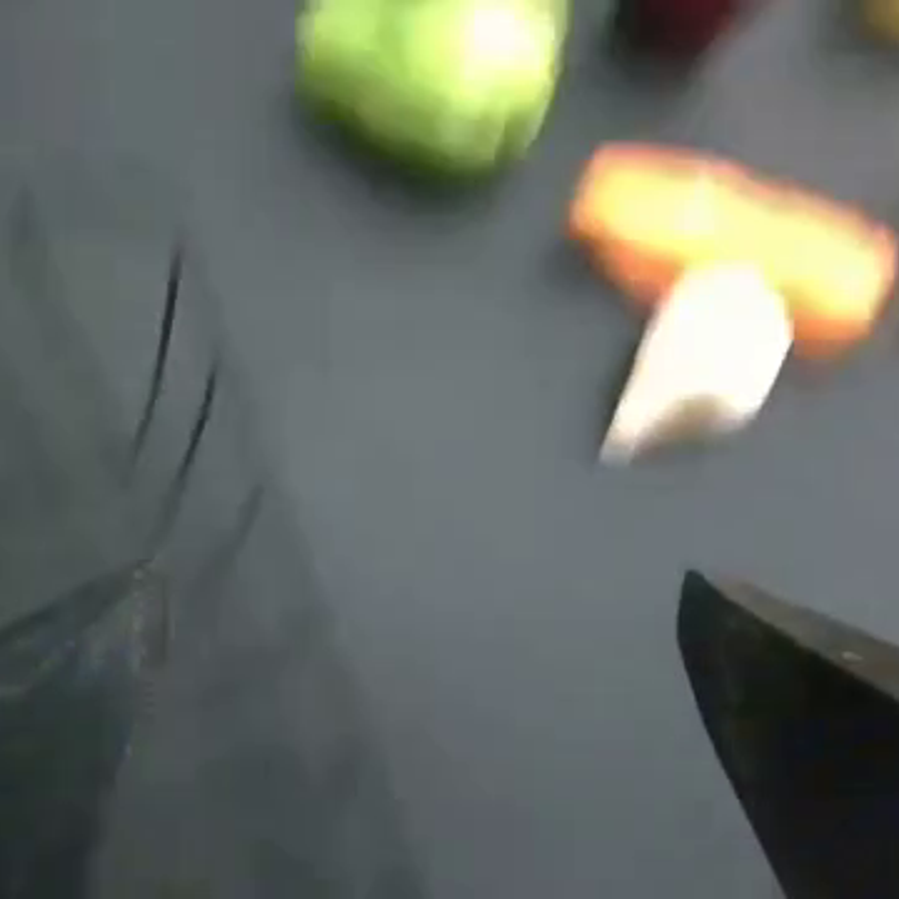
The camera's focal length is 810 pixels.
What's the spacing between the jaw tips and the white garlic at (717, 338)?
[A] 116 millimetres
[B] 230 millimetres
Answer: B
